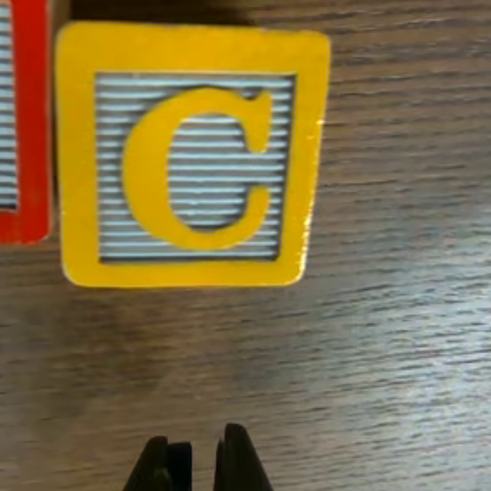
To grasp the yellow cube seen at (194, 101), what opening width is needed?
roughly 29 millimetres
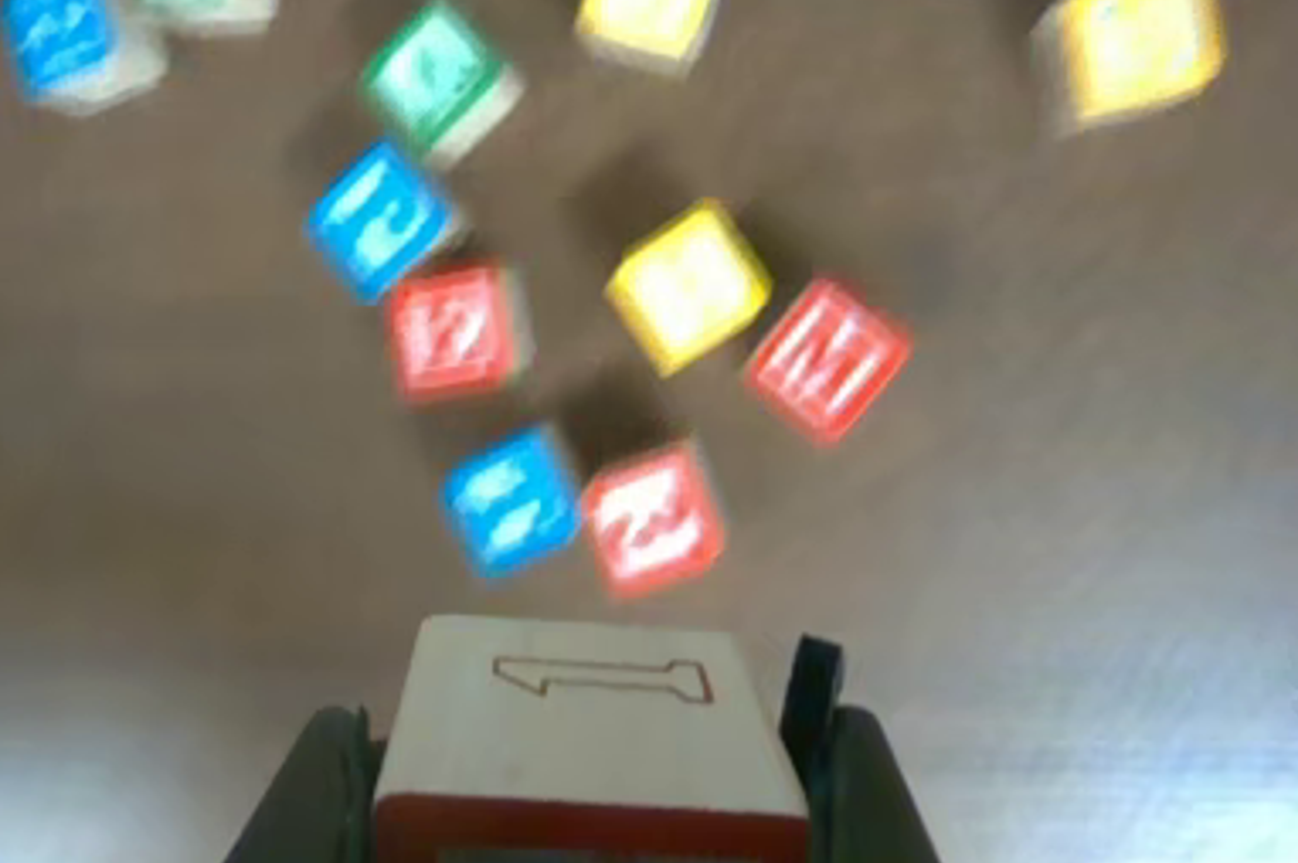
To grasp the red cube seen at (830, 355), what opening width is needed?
roughly 31 millimetres
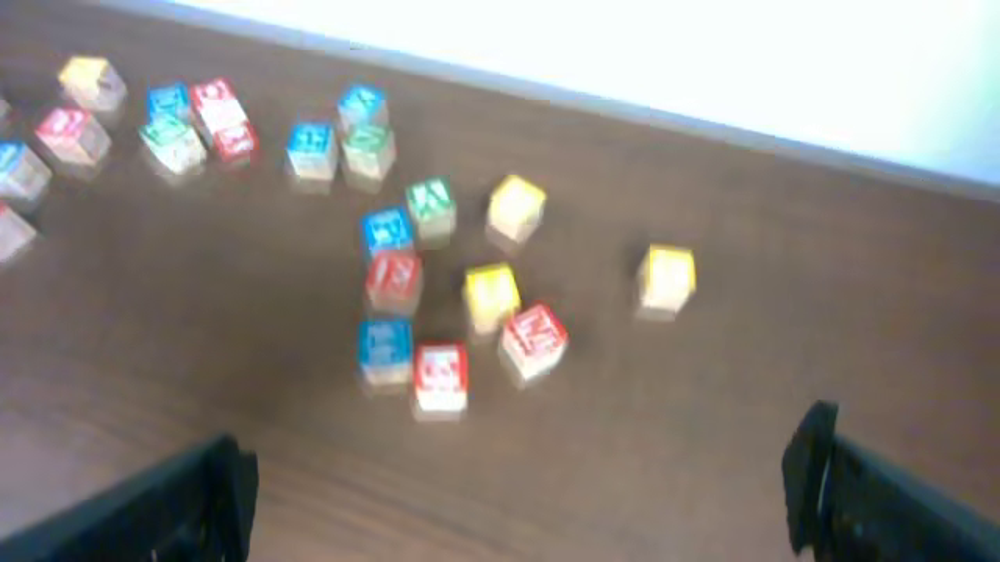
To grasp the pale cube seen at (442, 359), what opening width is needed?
roughly 32 millimetres
